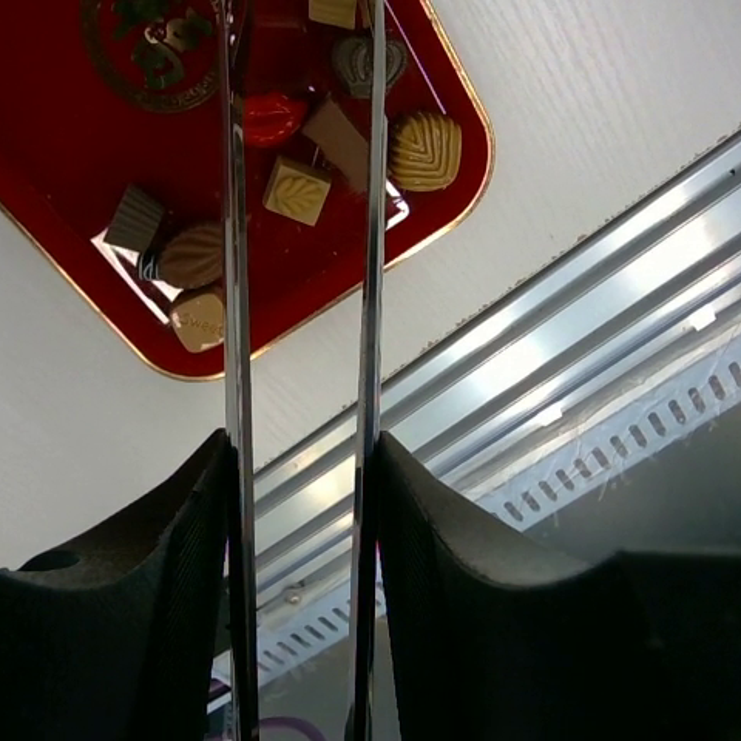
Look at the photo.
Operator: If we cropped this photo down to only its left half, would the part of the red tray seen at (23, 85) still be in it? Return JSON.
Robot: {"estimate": "yes"}
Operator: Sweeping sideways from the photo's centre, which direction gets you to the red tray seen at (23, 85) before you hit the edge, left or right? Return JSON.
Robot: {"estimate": "left"}
